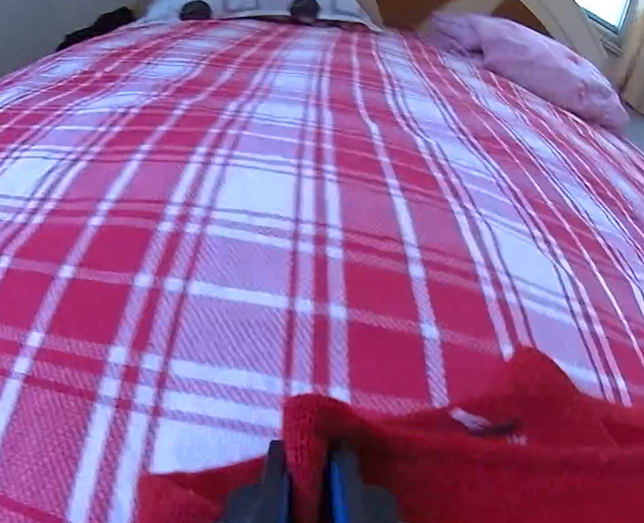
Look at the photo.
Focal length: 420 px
* **red-and-white plaid bed in frame:** YES
* **the spot at (322, 386) distance from viewpoint:** 14.8 centimeters
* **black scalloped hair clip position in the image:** Not visible
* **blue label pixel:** Blue label not found
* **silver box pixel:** No silver box visible
